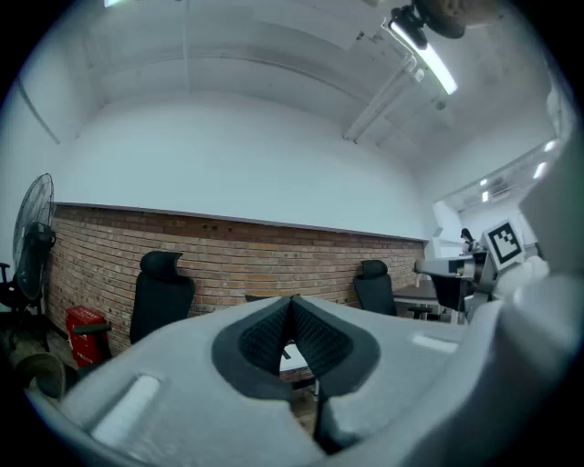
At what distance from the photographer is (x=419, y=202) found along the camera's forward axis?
199.4cm

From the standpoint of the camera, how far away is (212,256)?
2.937ft

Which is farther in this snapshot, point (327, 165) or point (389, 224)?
point (389, 224)

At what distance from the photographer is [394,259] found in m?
1.549

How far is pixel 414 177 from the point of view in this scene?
7.265 ft

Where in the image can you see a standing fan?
(32, 246)

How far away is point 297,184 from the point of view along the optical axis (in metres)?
1.115

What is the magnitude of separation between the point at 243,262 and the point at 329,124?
199.3cm

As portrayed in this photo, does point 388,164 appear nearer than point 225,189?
No

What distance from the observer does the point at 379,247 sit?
58.50 inches

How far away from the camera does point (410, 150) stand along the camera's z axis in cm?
194.1

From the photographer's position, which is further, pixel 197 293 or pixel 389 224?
pixel 389 224

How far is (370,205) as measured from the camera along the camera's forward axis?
1379mm

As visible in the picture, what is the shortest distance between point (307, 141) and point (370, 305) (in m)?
1.714

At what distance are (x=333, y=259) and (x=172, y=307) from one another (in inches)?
48.83

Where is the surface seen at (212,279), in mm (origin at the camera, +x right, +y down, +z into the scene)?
(-557, 338, 855)

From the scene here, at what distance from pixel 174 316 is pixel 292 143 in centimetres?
160.0

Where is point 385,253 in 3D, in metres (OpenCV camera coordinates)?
(1.159, 0.271, 1.506)
